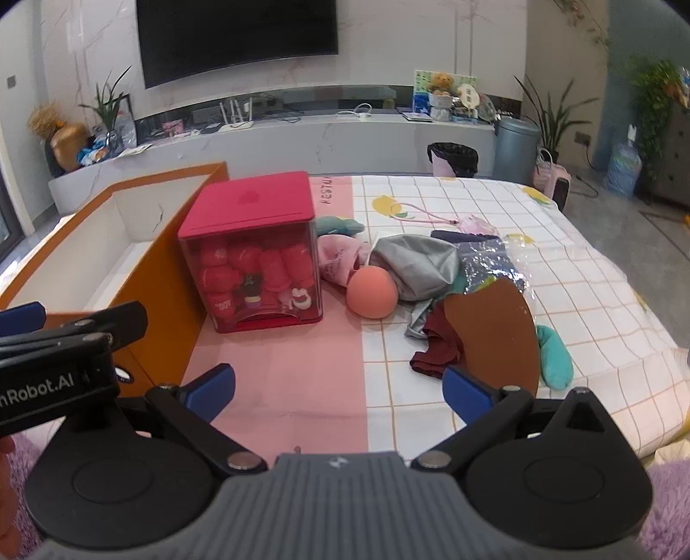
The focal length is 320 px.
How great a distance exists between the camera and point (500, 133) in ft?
4.653

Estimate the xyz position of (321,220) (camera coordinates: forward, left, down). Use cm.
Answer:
(40.1, 2.4, -8.8)

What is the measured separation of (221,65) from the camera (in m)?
1.409

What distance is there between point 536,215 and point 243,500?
0.588 meters

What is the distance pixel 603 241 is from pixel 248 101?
2.074 metres

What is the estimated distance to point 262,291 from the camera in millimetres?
296

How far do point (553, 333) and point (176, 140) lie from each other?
201.0cm

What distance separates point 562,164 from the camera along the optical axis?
1844 mm

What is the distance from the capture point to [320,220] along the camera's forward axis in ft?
1.314

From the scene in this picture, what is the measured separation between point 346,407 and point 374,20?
1949mm

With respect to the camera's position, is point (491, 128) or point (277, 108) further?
point (277, 108)

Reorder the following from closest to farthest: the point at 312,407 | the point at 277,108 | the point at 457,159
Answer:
1. the point at 312,407
2. the point at 457,159
3. the point at 277,108

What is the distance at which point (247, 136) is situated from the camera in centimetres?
156.4

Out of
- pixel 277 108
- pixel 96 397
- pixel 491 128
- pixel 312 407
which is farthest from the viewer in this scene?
pixel 277 108

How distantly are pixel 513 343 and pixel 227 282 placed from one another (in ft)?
0.858

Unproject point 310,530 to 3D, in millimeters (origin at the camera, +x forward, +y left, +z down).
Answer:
(38, 4, 36)

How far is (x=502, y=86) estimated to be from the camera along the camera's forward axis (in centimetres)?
154.4

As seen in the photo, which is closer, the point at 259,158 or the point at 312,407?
the point at 312,407

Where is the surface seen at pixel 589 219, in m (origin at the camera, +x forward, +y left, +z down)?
(1.351, -1.359, -0.386)

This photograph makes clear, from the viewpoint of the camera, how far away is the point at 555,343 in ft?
0.816

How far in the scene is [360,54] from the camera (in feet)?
4.850

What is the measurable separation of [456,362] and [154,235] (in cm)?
46.6

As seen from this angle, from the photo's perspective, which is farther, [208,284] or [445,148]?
[445,148]
